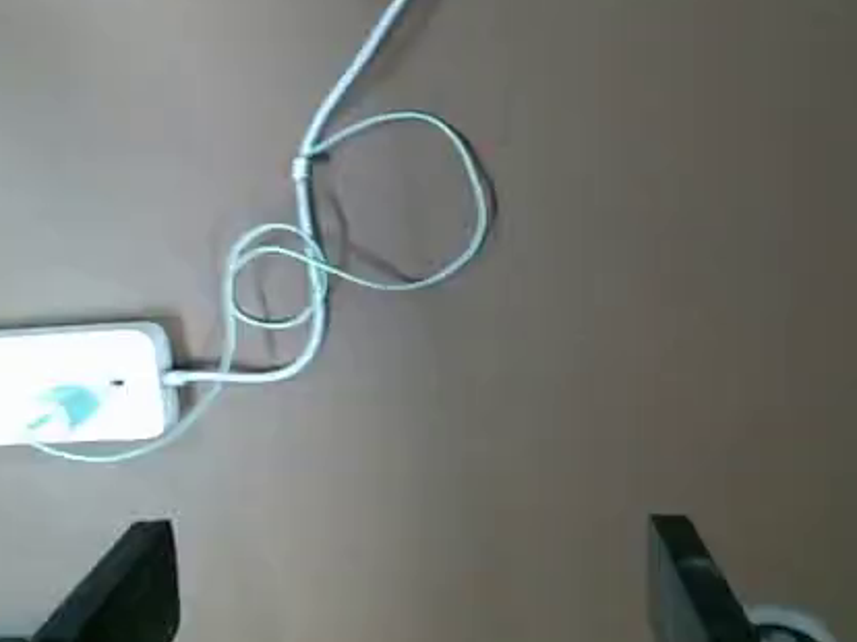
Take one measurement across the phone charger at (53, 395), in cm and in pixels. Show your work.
Physical size ≈ 9.3 cm
Edges: (49, 327), (56, 443)
Apparent size = √((56 - 49)² + (443 - 327)²) = 116 px
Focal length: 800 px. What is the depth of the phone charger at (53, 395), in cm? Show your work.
Depth = focal length · physical size / apparent size = 800 · 9.3 / 116 = 64.1 cm
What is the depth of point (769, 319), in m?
0.600
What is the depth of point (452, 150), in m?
0.597
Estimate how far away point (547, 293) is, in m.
0.610
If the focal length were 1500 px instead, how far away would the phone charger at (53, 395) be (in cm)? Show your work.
Depth = focal length · physical size / apparent size = 1500 · 9.3 / 116 = 120.3 cm
